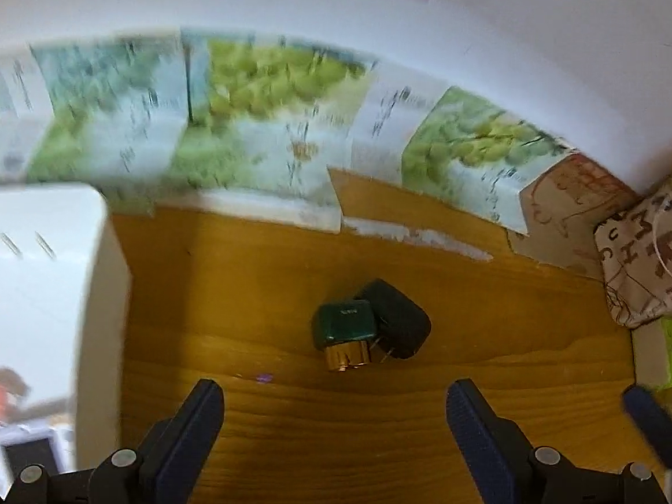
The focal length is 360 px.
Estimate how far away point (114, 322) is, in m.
0.19
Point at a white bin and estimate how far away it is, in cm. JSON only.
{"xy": [27, 262], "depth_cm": 20.7}
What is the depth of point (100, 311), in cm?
16.3
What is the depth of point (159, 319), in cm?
23.0
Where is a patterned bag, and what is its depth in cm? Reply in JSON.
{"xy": [634, 250], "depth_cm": 32.4}
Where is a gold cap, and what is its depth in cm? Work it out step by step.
Pixel: (342, 357)
Edge pixels: (325, 360), (369, 352)
Size in the image = sqrt((369 - 325)**2 + (360 - 352)**2) = 45 px
Real size ~ 2.9 cm
Distance from the camera = focal length * real size / size in the image = 360 * 2.9 / 45 = 23.2 cm
